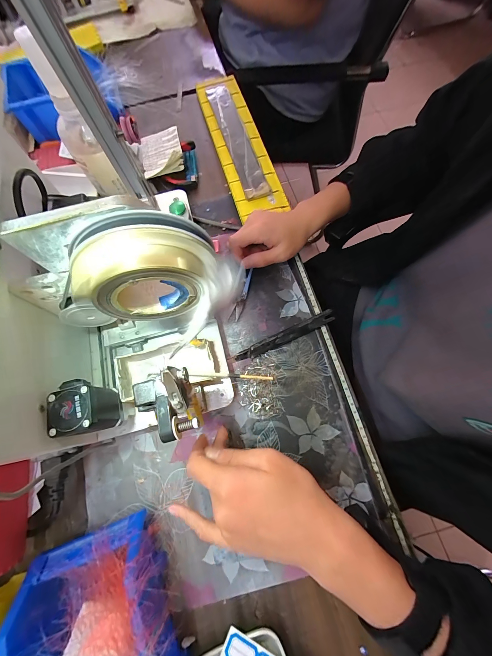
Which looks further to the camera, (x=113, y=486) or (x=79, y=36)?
(x=79, y=36)

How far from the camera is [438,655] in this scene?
17.7 centimetres

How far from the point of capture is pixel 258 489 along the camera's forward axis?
0.203 meters

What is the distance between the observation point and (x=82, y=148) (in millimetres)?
337

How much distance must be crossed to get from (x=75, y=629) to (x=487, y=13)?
106.81 inches

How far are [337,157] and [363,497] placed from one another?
0.870m

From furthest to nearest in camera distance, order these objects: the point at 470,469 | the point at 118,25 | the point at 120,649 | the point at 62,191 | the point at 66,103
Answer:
the point at 118,25 > the point at 62,191 > the point at 66,103 > the point at 470,469 > the point at 120,649

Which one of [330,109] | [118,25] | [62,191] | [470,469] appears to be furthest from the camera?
[330,109]

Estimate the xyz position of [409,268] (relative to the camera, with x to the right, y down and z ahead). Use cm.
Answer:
(24.2, -8.8, 39.0)

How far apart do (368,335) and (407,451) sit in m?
0.180

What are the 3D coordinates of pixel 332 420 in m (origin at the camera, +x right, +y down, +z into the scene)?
(0.109, 0.117, 0.332)

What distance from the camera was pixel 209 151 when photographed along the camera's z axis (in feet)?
1.583

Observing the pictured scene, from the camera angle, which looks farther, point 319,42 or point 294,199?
point 294,199

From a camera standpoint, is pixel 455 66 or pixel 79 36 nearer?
pixel 79 36

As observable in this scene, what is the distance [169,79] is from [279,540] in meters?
0.747

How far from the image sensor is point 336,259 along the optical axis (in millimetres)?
517

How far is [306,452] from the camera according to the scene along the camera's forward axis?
1.057ft

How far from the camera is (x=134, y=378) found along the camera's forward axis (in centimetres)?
33.7

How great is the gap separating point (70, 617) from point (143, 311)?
0.942 feet

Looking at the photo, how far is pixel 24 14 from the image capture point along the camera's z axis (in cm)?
20.0

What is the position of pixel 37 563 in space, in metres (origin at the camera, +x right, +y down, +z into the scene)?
(-0.213, 0.241, 0.268)

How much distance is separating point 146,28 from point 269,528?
2.903 feet

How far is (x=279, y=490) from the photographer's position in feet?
0.676
